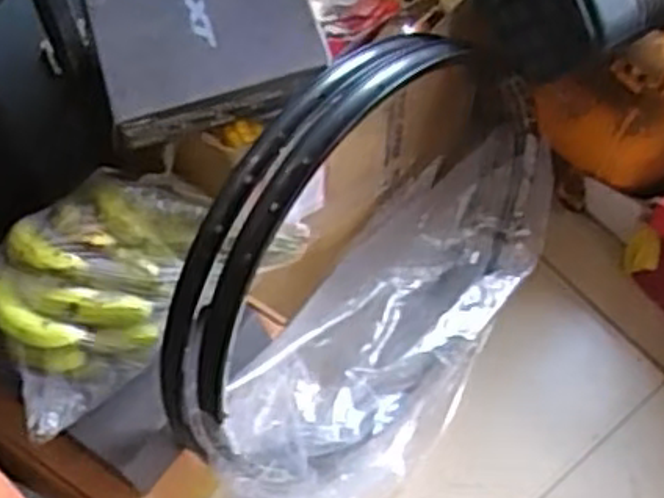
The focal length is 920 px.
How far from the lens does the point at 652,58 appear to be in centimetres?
125.7

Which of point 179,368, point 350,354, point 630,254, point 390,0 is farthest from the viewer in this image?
point 630,254

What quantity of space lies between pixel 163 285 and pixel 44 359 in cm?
14.5

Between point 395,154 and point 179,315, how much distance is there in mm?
388

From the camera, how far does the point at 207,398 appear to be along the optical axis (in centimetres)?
98.5

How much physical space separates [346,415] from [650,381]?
0.501 metres

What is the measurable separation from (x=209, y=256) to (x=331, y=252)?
0.422 metres

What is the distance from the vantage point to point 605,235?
1438 mm

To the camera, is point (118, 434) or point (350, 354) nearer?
point (118, 434)

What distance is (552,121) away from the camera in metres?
1.318

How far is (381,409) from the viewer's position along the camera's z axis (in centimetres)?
124.8

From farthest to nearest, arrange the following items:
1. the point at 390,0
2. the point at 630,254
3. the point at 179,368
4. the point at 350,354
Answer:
the point at 630,254, the point at 350,354, the point at 390,0, the point at 179,368

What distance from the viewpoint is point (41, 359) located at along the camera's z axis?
3.223 ft

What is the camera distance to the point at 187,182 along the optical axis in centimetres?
107.8

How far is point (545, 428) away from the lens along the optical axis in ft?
4.446

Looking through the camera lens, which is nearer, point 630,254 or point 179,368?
point 179,368

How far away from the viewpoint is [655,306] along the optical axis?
1.405 meters

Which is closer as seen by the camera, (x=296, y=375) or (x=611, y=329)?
(x=296, y=375)

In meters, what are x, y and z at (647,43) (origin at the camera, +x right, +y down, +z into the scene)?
(0.423, -0.276, 1.225)

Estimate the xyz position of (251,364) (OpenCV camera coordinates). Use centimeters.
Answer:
(-9.5, 13.6, 109.5)

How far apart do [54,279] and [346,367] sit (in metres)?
0.437

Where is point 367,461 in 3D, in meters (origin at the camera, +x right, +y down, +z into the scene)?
(0.048, 0.286, 1.244)

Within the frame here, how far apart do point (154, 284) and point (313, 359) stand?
321 mm
